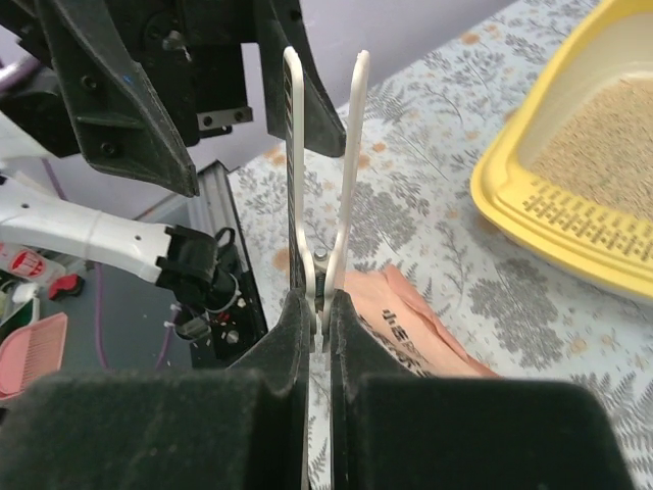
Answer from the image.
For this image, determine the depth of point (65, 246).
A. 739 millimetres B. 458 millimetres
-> B.
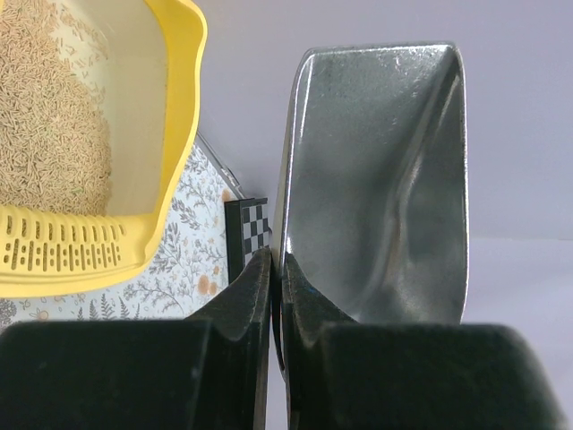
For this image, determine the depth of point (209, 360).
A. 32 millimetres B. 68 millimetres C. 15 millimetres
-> A.
